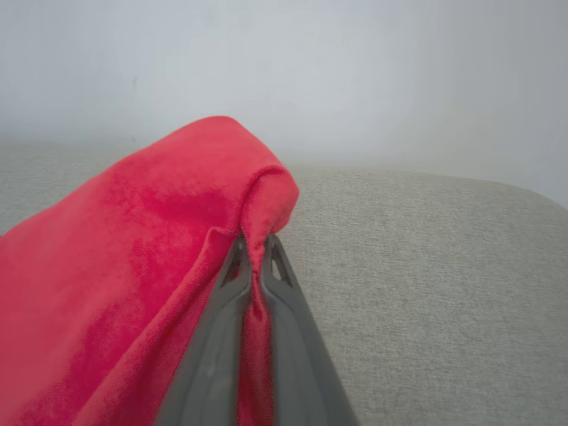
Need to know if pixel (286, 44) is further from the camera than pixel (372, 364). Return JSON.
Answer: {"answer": true}
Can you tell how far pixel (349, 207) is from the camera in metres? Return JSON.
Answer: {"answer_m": 0.253}
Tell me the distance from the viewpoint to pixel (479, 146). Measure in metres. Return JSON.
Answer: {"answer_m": 0.439}
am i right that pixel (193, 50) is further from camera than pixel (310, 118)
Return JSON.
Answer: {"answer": false}
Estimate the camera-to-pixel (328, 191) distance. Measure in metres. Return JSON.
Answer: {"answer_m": 0.267}
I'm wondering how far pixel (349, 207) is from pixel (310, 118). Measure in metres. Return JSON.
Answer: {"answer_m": 0.201}
